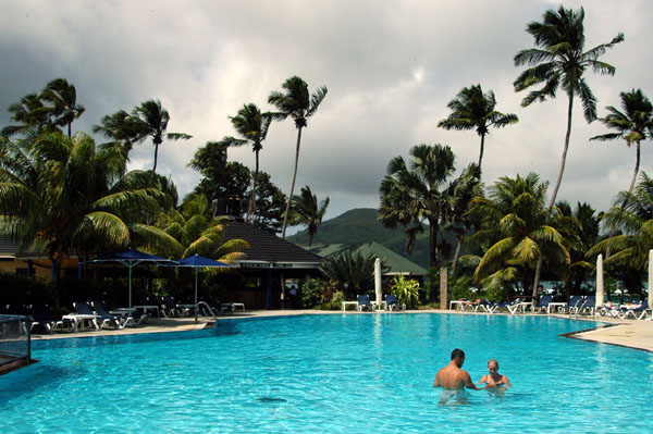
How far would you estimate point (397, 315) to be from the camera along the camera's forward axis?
25.5 metres

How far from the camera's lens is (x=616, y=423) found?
7.60 meters

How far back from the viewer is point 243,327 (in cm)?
1995

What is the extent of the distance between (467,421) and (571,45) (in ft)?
83.5

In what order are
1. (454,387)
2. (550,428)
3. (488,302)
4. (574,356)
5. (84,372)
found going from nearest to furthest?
(550,428), (454,387), (84,372), (574,356), (488,302)

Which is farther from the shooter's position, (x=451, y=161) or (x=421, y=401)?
(x=451, y=161)

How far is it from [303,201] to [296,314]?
22406 millimetres

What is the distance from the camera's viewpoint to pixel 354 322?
2222 centimetres

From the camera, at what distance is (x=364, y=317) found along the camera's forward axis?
2477 centimetres

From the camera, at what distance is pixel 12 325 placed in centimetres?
1037

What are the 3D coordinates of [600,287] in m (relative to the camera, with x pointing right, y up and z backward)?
(10.45, -2.70, -23.09)

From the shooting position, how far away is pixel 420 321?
22.6 meters

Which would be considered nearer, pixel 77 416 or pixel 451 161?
pixel 77 416

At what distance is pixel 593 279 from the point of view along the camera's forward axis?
1197 inches

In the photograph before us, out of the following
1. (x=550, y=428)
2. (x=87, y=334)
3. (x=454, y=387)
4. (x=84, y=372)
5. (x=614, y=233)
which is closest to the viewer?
(x=550, y=428)

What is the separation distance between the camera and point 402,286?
29.3 meters

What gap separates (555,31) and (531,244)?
10.6 meters

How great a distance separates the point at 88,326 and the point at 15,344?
7.12 m

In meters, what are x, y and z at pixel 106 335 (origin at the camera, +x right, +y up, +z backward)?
(-5.79, -3.12, -15.88)

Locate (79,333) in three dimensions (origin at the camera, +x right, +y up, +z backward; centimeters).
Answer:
(-654, -309, -1605)

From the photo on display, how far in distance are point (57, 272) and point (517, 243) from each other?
19.3 meters

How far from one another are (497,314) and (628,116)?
14888 mm

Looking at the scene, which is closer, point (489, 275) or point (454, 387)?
point (454, 387)
